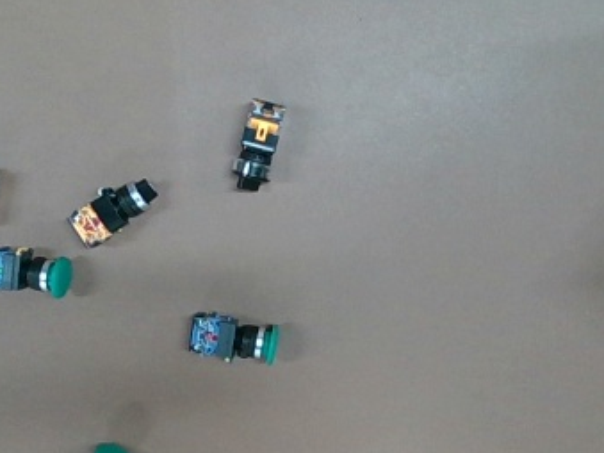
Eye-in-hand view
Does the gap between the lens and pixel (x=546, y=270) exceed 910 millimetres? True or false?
False.
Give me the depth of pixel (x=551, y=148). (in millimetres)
I'd say 630 millimetres.
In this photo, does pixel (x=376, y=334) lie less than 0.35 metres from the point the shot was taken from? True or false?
False.
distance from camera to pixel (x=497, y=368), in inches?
That's 25.5 inches.
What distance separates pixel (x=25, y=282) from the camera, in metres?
0.603 metres or so.
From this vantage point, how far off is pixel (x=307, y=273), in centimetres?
The camera is 63.4 centimetres from pixel (x=307, y=273).
